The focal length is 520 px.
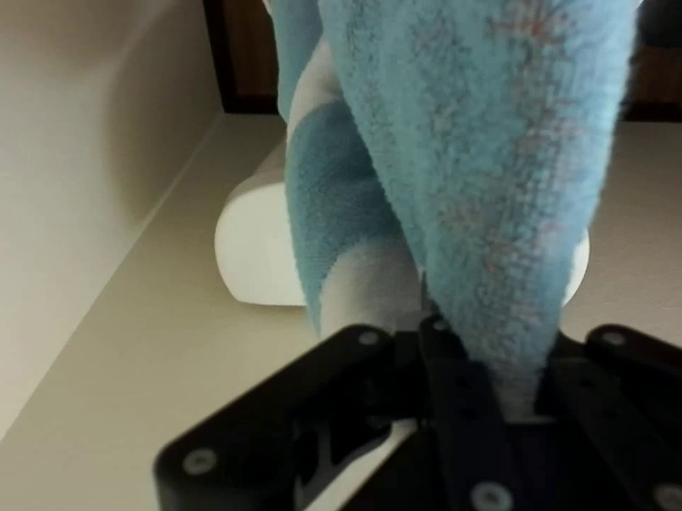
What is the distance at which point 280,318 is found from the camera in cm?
75.6

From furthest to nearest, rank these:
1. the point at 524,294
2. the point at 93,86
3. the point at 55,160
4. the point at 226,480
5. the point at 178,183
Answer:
the point at 178,183, the point at 93,86, the point at 55,160, the point at 524,294, the point at 226,480

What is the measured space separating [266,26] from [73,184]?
30.49 inches

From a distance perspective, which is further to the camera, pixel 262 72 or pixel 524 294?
pixel 262 72

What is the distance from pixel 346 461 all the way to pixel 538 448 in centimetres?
4.5

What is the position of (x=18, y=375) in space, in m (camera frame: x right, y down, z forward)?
(-0.374, 0.140, 0.625)

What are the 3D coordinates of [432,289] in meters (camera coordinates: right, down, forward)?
(0.023, 0.008, 0.128)

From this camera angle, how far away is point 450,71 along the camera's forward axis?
10.5 centimetres

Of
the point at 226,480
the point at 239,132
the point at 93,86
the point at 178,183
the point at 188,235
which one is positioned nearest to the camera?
the point at 226,480

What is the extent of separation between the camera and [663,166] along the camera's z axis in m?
1.086

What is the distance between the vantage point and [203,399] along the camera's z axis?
0.645m

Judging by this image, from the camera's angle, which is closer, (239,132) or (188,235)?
(188,235)

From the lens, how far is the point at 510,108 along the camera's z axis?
9.9 cm

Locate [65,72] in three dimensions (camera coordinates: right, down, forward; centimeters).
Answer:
(-36.0, -24.1, 70.3)

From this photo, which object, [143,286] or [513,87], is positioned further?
[143,286]

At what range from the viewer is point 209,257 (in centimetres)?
86.1

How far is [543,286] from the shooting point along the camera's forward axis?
0.358 feet

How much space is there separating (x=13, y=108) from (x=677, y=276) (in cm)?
94.7

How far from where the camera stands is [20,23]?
622 millimetres

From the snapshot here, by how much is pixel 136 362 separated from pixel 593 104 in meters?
0.695

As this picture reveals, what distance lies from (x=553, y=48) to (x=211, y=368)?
65.4 cm

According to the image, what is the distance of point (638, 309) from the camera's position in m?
0.752

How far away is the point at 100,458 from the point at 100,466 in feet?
0.034
